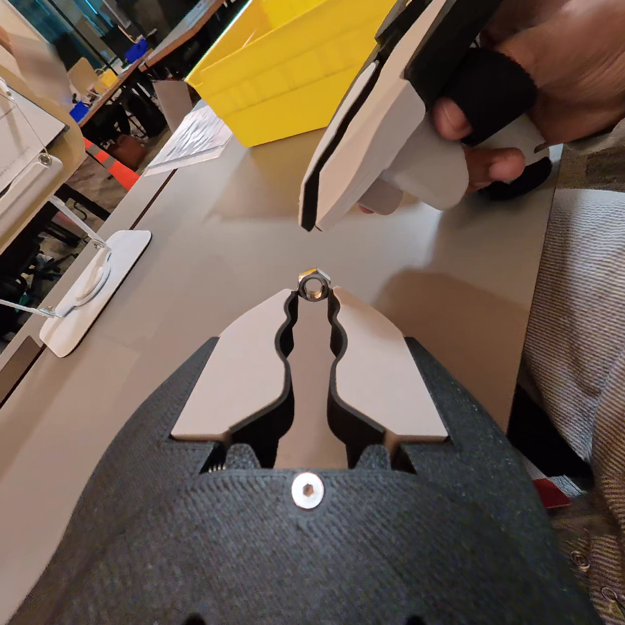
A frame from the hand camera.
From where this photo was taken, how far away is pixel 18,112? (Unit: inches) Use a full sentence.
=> Relative to the camera, pixel 18,112 sits at a depth of 11.7 inches.
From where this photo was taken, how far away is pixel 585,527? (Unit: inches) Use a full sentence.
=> Relative to the camera, pixel 585,527 sits at a depth of 6.8 inches.
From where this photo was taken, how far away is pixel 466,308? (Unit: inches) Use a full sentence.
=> Relative to the camera, pixel 466,308 sits at a depth of 6.2 inches.
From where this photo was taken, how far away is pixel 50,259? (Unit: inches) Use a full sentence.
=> Relative to the camera, pixel 50,259 sits at a depth of 111.8 inches.
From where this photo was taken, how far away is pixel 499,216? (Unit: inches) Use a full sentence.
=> Relative to the camera, pixel 499,216 sits at a depth of 6.9 inches.
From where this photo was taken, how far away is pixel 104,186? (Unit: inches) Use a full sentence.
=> Relative to the camera, pixel 104,186 sits at a depth of 158.0 inches.
